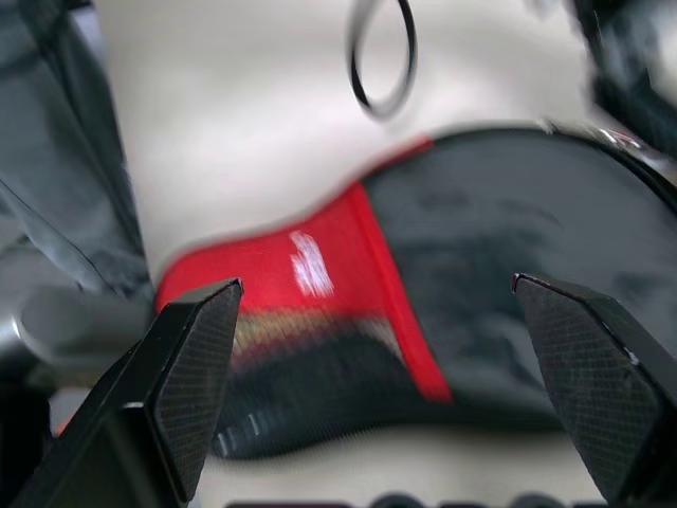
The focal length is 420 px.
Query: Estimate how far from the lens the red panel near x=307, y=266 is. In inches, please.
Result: 8.7in.
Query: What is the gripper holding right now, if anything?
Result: The gripper is open and isn't holding anything.
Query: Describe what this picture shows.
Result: A blurry view past two open black gripper fingers shows a dark grey and red item, possibly a case or pouch, lying on a pale surface, with a thin dark loop above it and grey fabric at the left.
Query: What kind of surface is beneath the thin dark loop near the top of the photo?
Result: a pale, whitish surface
